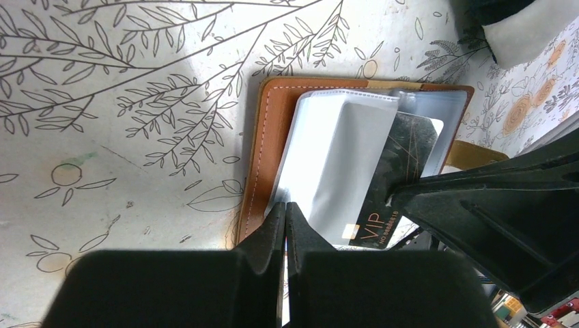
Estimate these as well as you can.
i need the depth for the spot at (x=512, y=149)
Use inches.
about 11.8 in
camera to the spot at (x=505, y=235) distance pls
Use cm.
about 14.8 cm
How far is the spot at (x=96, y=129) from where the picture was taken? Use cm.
about 9.3 cm
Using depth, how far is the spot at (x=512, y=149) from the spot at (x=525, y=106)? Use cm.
about 5.1 cm
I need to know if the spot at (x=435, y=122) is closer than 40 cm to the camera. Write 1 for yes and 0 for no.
1
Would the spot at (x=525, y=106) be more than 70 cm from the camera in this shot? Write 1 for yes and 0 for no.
0
